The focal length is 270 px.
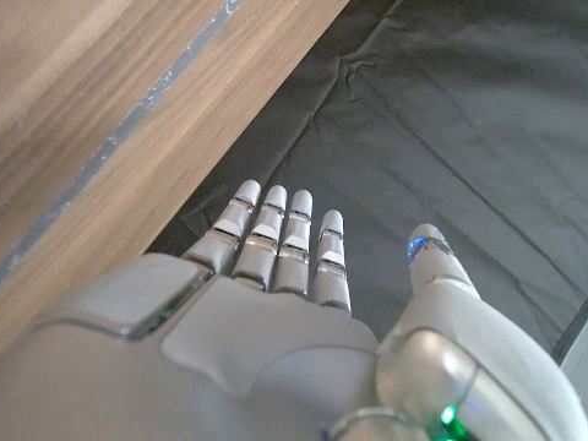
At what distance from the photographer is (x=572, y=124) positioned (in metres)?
0.573

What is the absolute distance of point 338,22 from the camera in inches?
20.70

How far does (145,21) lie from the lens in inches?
7.47

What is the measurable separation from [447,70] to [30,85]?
0.637 m

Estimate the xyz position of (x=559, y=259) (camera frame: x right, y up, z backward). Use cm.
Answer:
(61.4, -8.2, -57.0)

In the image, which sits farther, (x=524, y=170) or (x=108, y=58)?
(x=524, y=170)

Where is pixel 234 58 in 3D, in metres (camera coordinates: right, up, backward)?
(-0.063, 0.164, -0.311)

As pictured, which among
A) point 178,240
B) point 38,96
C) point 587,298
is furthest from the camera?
point 587,298

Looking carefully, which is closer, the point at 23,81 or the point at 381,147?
the point at 23,81

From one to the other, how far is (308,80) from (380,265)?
1.175ft

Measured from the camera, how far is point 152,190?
1.152 ft

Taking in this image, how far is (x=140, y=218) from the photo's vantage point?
37.4cm

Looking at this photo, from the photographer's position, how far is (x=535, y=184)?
0.563 m

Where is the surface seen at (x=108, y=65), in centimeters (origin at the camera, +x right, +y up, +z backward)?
(-11.6, 9.1, -18.8)

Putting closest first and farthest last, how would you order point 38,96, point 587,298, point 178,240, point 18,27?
point 18,27 → point 38,96 → point 178,240 → point 587,298

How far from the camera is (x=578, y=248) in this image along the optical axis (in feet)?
1.885

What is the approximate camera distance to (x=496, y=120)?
0.554 m

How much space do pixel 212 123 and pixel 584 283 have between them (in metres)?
0.860

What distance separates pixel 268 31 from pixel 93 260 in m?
0.323

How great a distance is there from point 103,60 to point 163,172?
0.559ft

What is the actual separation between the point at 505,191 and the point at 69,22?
704 mm

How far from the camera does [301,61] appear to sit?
1.699 ft

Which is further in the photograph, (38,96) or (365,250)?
(365,250)
